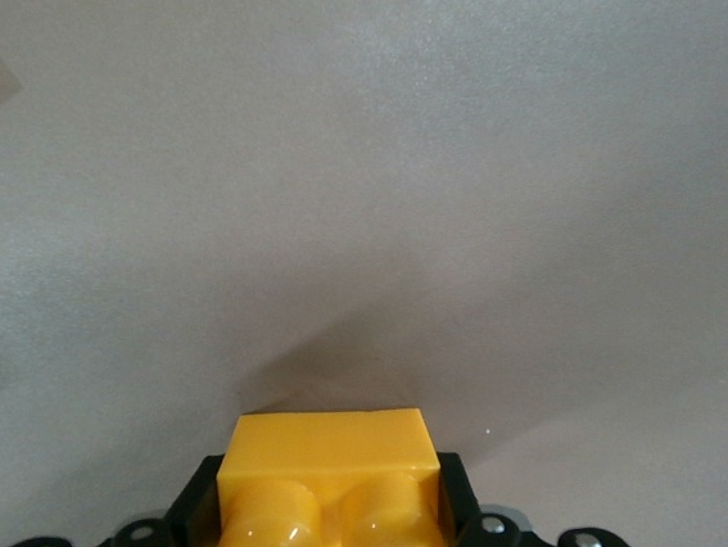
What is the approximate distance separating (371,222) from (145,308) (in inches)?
3.01

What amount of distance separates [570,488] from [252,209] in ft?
0.501

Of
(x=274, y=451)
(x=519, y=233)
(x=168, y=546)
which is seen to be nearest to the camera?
(x=168, y=546)

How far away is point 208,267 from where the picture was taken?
15.6 cm

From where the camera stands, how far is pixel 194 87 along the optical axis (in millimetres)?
147

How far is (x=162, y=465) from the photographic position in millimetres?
166

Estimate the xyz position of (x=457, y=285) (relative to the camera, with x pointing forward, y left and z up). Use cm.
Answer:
(16.5, -3.1, -0.4)

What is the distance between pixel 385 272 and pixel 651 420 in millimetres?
115

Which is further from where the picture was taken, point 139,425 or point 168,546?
point 139,425

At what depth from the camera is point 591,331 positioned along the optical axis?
0.567 feet

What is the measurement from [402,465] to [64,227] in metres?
0.123

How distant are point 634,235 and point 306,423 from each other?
0.127 m

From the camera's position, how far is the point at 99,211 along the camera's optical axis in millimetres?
150

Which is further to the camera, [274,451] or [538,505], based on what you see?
[538,505]

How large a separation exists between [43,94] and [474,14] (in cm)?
12.9

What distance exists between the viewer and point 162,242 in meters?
0.154

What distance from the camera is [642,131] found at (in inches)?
6.41

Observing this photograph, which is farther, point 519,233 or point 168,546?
point 519,233

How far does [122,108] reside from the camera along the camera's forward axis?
5.76 inches

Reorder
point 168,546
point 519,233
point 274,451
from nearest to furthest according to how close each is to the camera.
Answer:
point 168,546 < point 274,451 < point 519,233

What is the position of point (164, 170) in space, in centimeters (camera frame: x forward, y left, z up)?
(15.0, 6.0, 3.1)

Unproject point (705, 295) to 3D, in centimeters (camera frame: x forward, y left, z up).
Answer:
(17.5, -12.1, -0.8)

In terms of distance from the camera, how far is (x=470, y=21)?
0.498 ft
